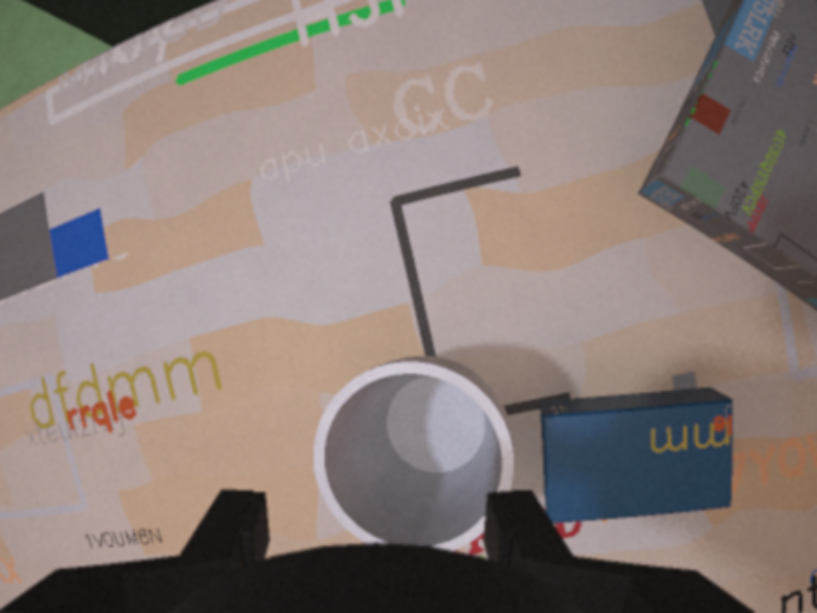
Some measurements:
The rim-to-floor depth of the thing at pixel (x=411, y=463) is 0.050 metres.
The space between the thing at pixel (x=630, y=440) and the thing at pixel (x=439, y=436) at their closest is 0.010 metres.
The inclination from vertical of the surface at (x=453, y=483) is 17 deg.
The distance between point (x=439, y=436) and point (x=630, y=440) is 0.066 metres.
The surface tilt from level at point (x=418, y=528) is 88 deg.
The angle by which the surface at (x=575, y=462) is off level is 0 deg.
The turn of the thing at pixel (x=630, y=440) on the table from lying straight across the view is 5 deg.
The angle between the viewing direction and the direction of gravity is 10 deg.
